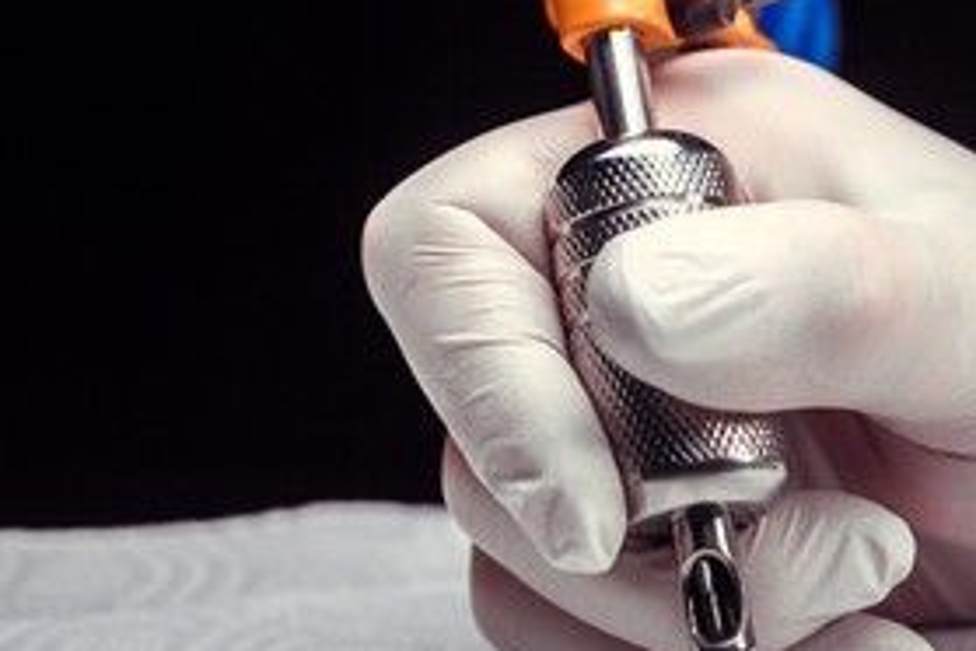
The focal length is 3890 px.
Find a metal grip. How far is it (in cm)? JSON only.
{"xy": [624, 400], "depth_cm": 51.2}
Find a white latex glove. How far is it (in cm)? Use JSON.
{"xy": [890, 379], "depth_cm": 52.4}
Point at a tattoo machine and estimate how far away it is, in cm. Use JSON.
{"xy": [634, 1], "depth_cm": 53.4}
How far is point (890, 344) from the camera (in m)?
0.518
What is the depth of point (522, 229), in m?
0.548
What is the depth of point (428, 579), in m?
0.652
